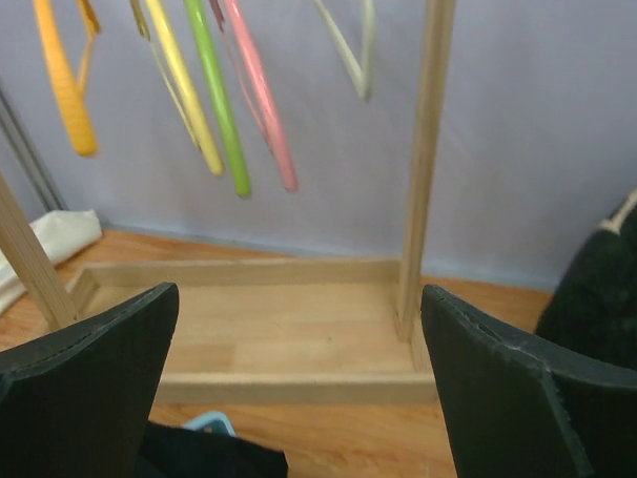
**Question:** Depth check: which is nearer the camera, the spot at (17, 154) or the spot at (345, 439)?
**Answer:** the spot at (345, 439)

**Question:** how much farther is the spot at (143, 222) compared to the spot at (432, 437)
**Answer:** 384 millimeters

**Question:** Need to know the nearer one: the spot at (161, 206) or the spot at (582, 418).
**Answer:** the spot at (582, 418)

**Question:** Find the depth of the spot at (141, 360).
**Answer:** 119 millimeters

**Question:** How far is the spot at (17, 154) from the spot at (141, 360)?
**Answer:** 912 millimeters

